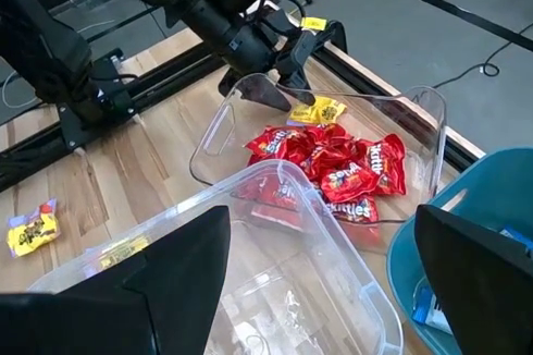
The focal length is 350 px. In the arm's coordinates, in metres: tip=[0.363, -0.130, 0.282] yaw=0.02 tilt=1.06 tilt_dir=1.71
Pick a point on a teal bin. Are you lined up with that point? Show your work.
Teal bin: pixel (505, 208)
Where the gripper would land, going straight down: below the picture
Offset right in the picture ≈ 0.153 m
Offset up in the picture ≈ 0.129 m
Picture right, in the arm's axes = (cos(yaw), sin(yaw)) = (cos(0.02), sin(0.02)) = (1.000, 0.020)
Picture up, in the arm's axes = (-sin(yaw), cos(yaw)) = (-0.020, 1.000)
Move = offset right × picture right + offset up × picture up = 0.153 × (1.000, 0.020) + 0.129 × (-0.020, 1.000) = (0.150, 0.132) m
Target = tip + move = (0.363, -0.130) + (0.150, 0.132) = (0.513, 0.002) m
Length of the move = √(0.150² + 0.132²) = 0.200 m
Lined up (within 0.02 m)? 0.200 ≥ 0.02, so no
